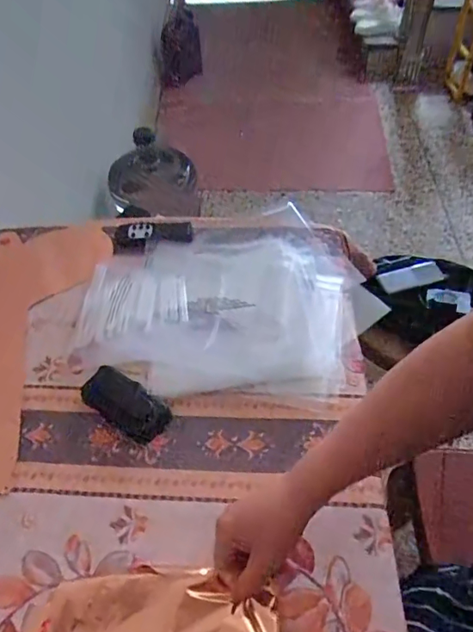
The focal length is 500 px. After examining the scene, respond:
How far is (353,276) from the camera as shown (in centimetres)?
66.2

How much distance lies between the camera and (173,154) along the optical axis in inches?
54.43

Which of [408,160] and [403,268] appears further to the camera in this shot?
[408,160]

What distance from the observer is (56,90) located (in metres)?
1.466

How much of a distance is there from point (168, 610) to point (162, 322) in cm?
31.3

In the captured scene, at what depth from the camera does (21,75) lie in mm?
1432

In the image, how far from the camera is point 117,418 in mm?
555

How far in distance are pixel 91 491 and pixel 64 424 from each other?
8.6 centimetres

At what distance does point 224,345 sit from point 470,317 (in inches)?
11.27

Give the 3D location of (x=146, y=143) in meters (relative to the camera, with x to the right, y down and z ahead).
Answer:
(-0.242, -0.464, 1.334)

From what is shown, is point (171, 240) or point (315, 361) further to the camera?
point (171, 240)

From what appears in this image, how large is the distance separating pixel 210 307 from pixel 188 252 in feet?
0.316

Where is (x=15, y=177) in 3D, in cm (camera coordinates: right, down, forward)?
(-77.9, -48.6, 174.3)

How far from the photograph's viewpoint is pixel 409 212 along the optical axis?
1627mm

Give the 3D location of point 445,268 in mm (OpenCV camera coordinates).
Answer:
(401, -91, 948)

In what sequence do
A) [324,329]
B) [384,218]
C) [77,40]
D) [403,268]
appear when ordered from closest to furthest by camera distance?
[324,329] < [403,268] < [77,40] < [384,218]

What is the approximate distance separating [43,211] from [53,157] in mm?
263

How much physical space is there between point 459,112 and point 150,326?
1.679 meters

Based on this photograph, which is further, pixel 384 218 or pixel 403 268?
pixel 384 218

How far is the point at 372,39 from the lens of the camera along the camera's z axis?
5.629ft

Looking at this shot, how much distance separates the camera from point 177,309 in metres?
0.635

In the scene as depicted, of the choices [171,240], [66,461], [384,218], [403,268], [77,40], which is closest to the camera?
[66,461]

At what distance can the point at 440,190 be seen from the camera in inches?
64.20
